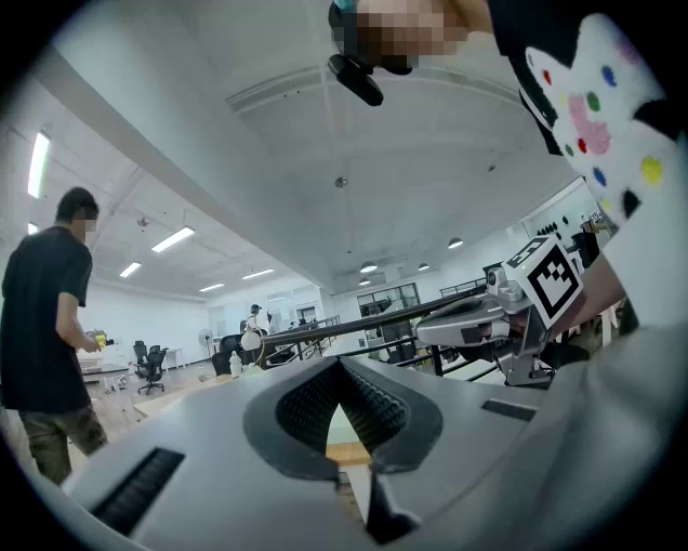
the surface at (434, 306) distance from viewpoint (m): 1.2
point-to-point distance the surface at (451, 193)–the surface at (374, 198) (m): 2.1
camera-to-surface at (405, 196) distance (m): 3.6
